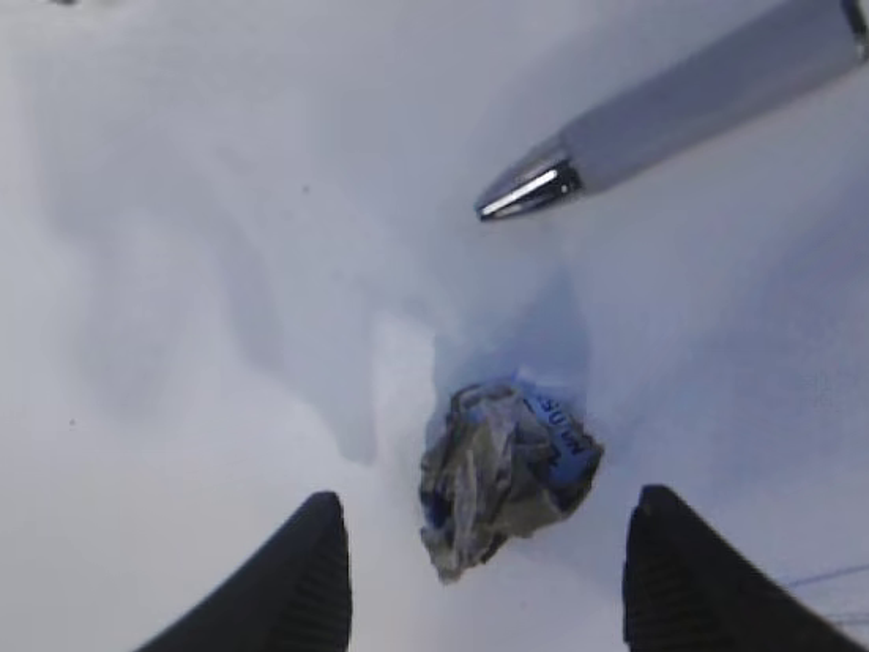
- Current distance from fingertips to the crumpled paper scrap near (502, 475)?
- 0.7 cm.
